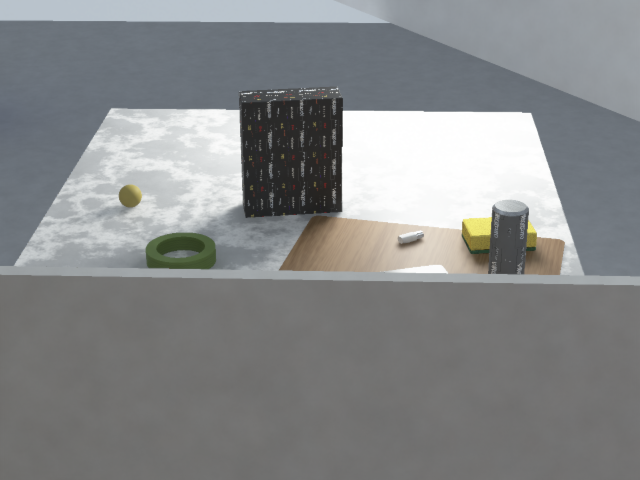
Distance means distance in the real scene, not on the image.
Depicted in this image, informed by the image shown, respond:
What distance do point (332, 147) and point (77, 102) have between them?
339.4 centimetres

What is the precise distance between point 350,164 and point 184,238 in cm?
45.4

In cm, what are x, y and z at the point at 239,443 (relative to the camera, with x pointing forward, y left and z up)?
(132.3, 8.9, -22.4)

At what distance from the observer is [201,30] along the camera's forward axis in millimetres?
6207

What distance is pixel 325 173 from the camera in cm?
201.3

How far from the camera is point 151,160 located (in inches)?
89.33

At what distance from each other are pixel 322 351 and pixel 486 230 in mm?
696

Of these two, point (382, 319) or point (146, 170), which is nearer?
point (382, 319)

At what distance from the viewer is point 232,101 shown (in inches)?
204.13

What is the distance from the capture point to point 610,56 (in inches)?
196.13

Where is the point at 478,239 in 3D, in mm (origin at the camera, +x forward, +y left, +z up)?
(1884, -249, 1)

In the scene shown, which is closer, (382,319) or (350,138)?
(382,319)

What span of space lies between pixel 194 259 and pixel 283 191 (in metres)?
0.25

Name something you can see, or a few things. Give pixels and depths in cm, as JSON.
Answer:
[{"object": "ball", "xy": [130, 196], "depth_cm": 204.6}, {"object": "can", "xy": [508, 237], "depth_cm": 172.6}]

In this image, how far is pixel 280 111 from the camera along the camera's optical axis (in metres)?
1.96

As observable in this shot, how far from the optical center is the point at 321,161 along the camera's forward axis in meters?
2.00

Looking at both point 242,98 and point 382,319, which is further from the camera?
point 242,98

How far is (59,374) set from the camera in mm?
1296
